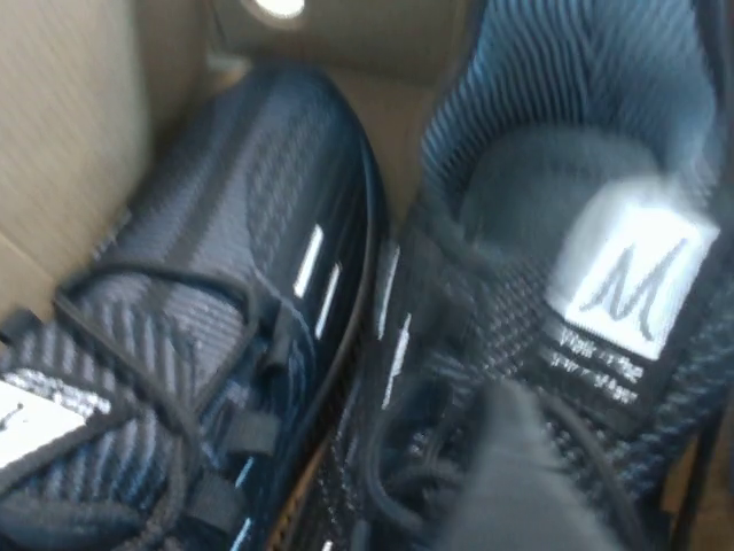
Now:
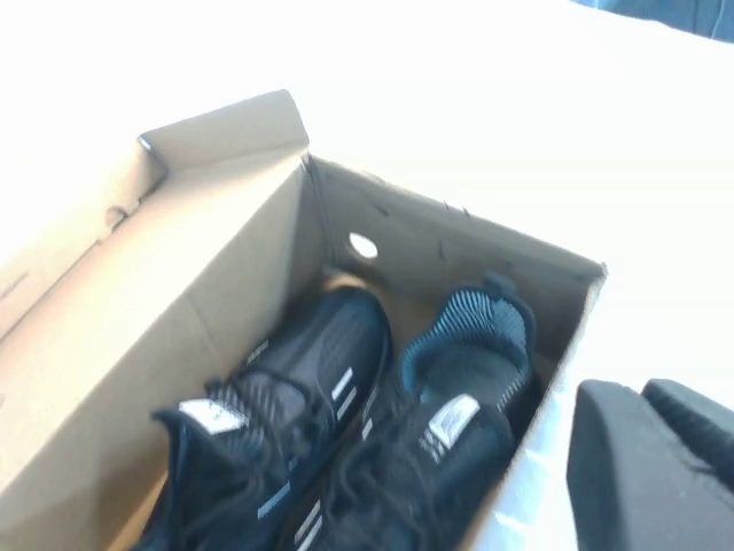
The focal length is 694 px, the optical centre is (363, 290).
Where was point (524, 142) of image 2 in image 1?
out of view
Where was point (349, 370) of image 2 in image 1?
[315, 230]
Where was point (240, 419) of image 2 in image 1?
[85, 406]
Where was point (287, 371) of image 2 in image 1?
[183, 257]
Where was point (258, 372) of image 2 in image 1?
[118, 273]
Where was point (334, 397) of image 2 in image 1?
[299, 294]
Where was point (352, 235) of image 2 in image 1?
out of view
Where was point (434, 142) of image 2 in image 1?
out of view
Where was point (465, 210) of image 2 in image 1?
out of view
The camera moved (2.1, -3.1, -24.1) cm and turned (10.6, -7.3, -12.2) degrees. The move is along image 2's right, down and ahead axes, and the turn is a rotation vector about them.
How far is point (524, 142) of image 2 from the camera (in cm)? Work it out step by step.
Same point in image 1: out of view, so can't triangulate
Estimated depth ≈ 63.1 cm
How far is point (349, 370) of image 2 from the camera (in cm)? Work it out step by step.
Same point in image 1: (315, 230)
Lens distortion: small
With the camera's turn undone = (315, 230) rotated by (-10.6, 7.3, 12.2) degrees = (403, 359)
Shift in x = 403 - 349 = 54 px
Pixels from centre = 403 - 363 = 40 px
Depth = (focal length · move right - pixels from centre · move ahead) / shift = (694 · 2.1 - 40 · (-24.1)) / 54 = (1457.4 - (-964)) / 54 = 2421.4 / 54 = 44.8 cm
